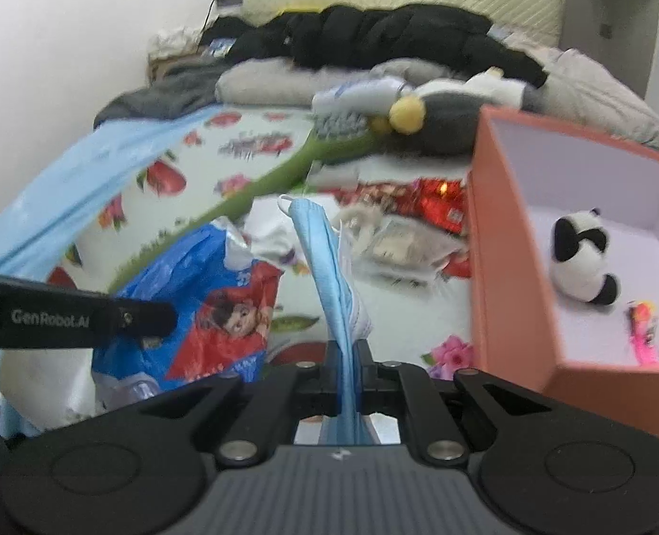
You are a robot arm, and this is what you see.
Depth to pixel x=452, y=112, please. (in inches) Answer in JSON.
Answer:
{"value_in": 16.5}
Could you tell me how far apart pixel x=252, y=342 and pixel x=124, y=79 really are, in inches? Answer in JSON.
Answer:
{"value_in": 72.2}
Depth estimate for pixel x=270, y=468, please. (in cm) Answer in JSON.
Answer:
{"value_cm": 5.3}
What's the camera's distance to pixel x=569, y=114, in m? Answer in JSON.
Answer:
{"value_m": 0.596}
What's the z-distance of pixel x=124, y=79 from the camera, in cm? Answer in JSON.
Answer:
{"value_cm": 137.7}
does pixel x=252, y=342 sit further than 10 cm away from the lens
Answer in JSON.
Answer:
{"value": true}
